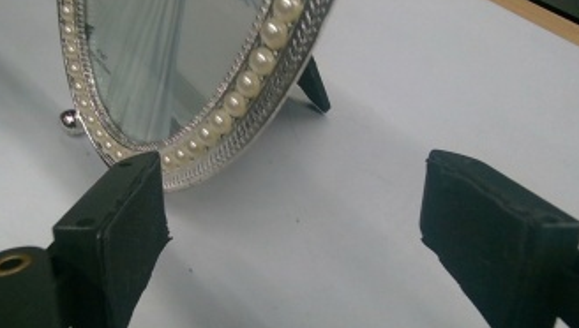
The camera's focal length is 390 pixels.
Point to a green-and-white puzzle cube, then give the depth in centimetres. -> Not visible
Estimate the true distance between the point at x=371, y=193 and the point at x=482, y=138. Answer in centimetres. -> 9.2 cm
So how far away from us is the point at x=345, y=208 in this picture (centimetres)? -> 18.3 cm
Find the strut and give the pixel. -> x=315, y=85
